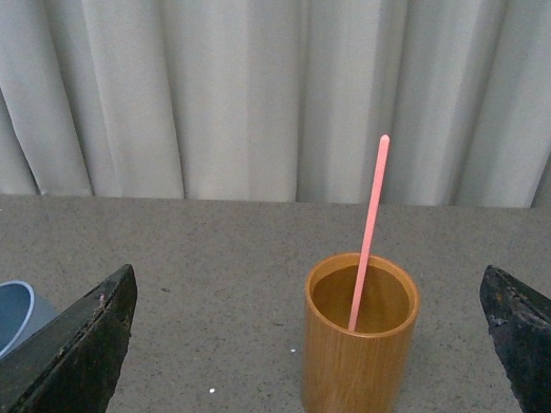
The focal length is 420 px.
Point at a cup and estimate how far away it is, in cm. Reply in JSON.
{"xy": [353, 369], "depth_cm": 28.7}
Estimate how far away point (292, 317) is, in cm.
44.4
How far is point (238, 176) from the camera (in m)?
0.615
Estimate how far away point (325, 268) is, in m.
0.325
